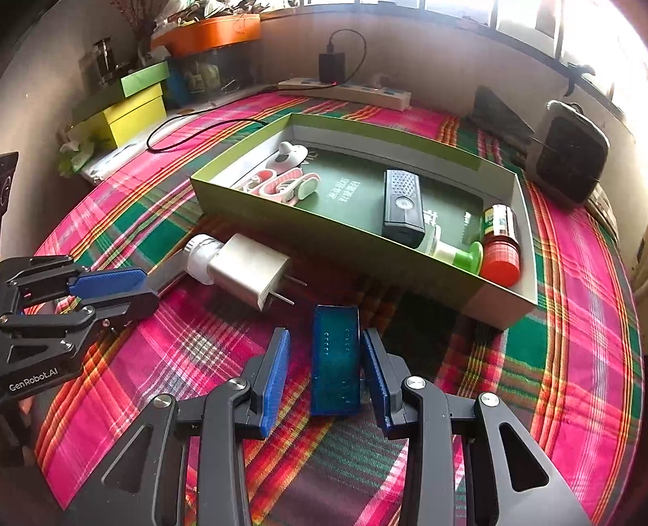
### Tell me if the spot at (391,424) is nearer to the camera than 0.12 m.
Yes.

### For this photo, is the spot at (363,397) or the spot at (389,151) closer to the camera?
That's the spot at (363,397).

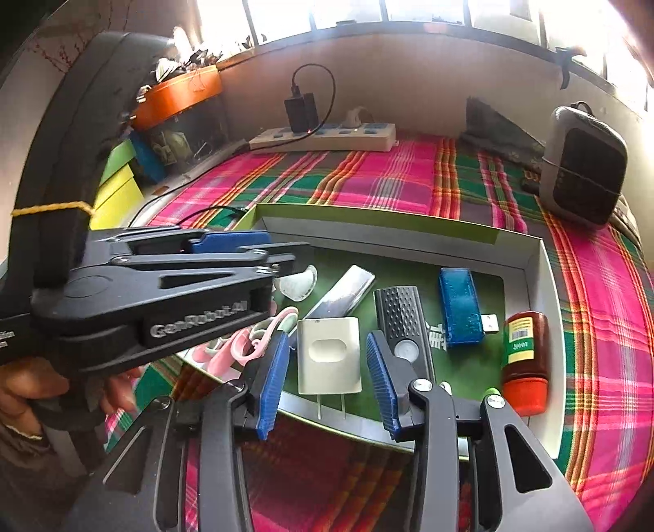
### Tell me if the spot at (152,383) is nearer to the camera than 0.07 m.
No.

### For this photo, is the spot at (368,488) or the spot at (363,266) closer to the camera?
That's the spot at (368,488).

